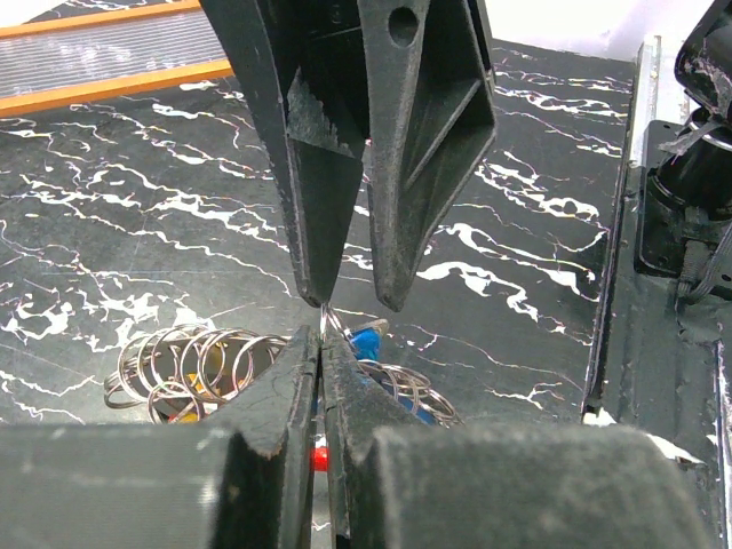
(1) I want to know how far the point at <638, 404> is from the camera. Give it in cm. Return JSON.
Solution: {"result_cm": 29.6}
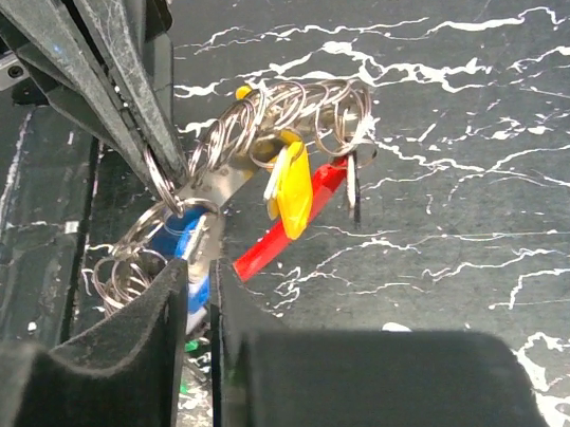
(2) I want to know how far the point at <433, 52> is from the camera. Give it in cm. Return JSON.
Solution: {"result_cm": 34.7}
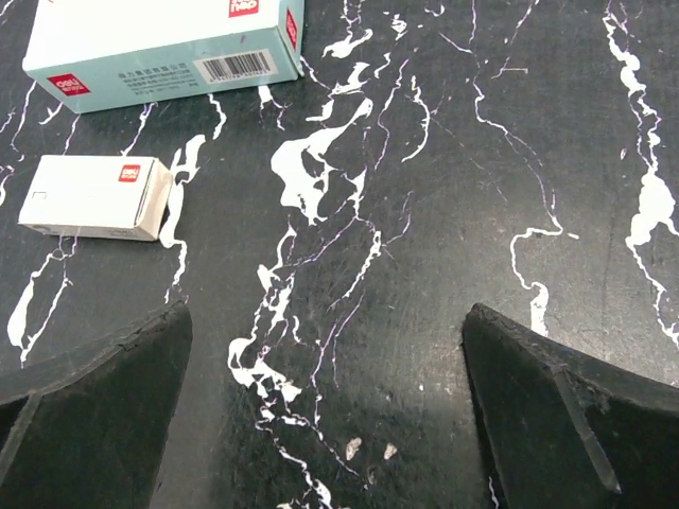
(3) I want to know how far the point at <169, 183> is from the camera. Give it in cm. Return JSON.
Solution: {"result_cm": 19.1}
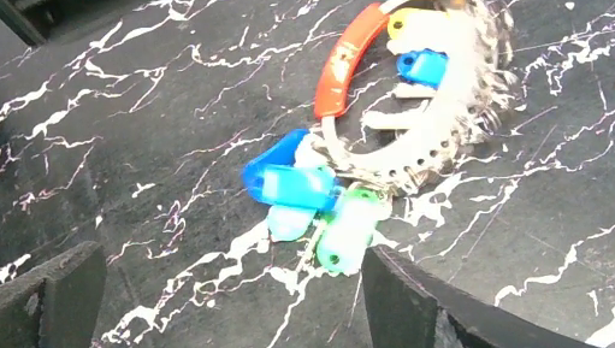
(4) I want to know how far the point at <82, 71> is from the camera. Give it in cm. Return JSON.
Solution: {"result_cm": 38.2}
